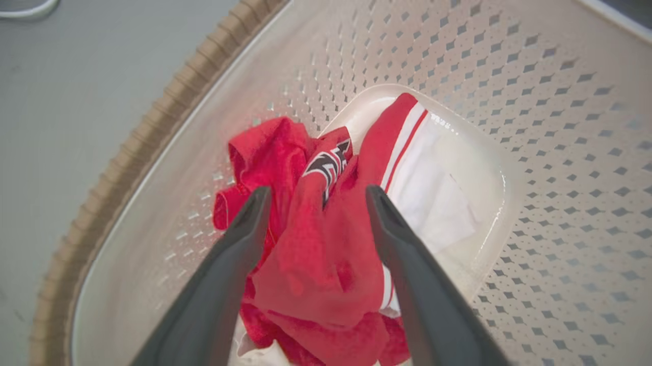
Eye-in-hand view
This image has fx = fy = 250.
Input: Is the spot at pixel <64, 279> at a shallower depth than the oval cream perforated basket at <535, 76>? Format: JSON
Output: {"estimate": true}
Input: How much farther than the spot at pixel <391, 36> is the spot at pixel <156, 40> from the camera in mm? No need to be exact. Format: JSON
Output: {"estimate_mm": 98}
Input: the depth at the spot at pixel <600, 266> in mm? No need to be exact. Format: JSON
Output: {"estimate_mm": 133}
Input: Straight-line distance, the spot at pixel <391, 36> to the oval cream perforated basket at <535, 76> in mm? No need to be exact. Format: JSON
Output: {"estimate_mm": 102}
